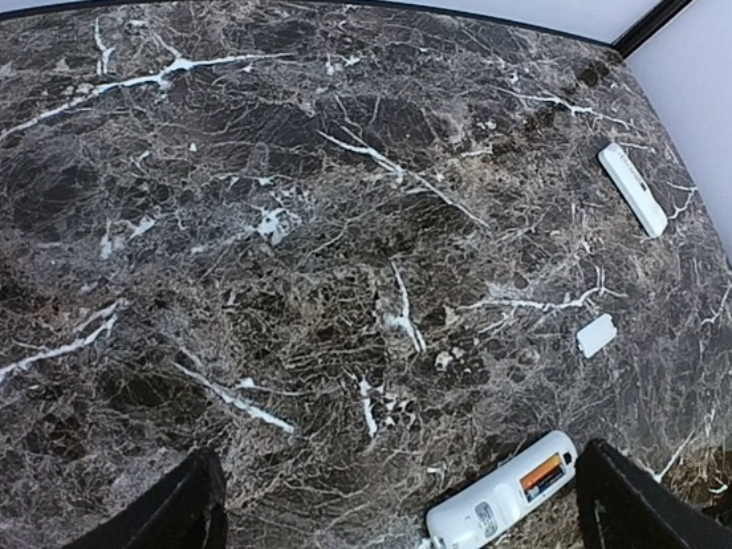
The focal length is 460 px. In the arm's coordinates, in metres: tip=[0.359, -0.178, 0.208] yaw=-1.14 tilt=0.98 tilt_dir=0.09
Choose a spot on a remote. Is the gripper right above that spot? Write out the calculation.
Remote: at (499, 513)
Where the gripper would land: (261, 455)
Error right in the image ≈ 0.160 m
Error up in the image ≈ -0.044 m
Image right, in the arm's axes = (cos(yaw), sin(yaw)) = (cos(-1.14), sin(-1.14)) = (0.418, -0.909)
Image up, in the arm's axes = (-sin(yaw), cos(yaw)) = (0.909, 0.418)
Move = error right · image right + error up · image up = 0.160 · (0.418, -0.909) + (-0.044) · (0.909, 0.418) = (0.027, -0.164) m
New position = tip + move = (0.359, -0.178) + (0.027, -0.164) = (0.386, -0.342) m
Length of the move = √(0.027² + (-0.164)²) = 0.166 m
Lined up (within 0.02 m)? 0.166 ≥ 0.02, so no
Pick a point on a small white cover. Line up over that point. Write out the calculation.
Small white cover: at (596, 334)
Where the gripper would land: (261, 455)
Error right in the image ≈ 0.305 m
Error up in the image ≈ 0.104 m
Image right, in the arm's axes = (cos(yaw), sin(yaw)) = (cos(-1.14), sin(-1.14)) = (0.418, -0.909)
Image up, in the arm's axes = (-sin(yaw), cos(yaw)) = (0.909, 0.418)
Move = error right · image right + error up · image up = 0.305 · (0.418, -0.909) + 0.104 · (0.909, 0.418) = (0.222, -0.234) m
New position = tip + move = (0.359, -0.178) + (0.222, -0.234) = (0.581, -0.412) m
Length of the move = √(0.222² + (-0.234)²) = 0.323 m
Lined up already (within 0.02 m)? 0.323 ≥ 0.02, so no
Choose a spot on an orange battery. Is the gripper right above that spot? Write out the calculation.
Orange battery: at (541, 472)
Where the gripper would land: (261, 455)
Error right in the image ≈ 0.204 m
Error up in the image ≈ -0.018 m
Image right, in the arm's axes = (cos(yaw), sin(yaw)) = (cos(-1.14), sin(-1.14)) = (0.418, -0.909)
Image up, in the arm's axes = (-sin(yaw), cos(yaw)) = (0.909, 0.418)
Move = error right · image right + error up · image up = 0.204 · (0.418, -0.909) + (-0.018) · (0.909, 0.418) = (0.069, -0.193) m
New position = tip + move = (0.359, -0.178) + (0.069, -0.193) = (0.428, -0.371) m
Length of the move = √(0.069² + (-0.193)²) = 0.205 m
Lined up (within 0.02 m)? 0.205 ≥ 0.02, so no
